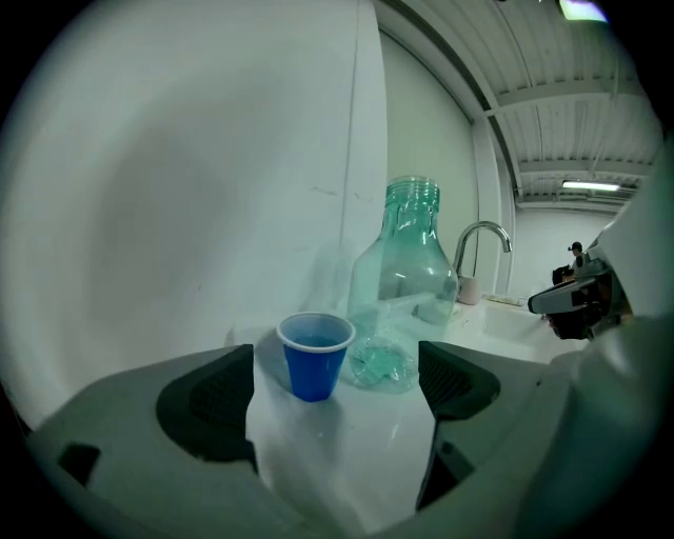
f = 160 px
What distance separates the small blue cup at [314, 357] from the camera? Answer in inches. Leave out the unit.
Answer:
4.6
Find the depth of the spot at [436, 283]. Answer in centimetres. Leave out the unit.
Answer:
14.8
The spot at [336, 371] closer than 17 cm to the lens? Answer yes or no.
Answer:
yes
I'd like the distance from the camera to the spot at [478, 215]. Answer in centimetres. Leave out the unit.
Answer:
107.3
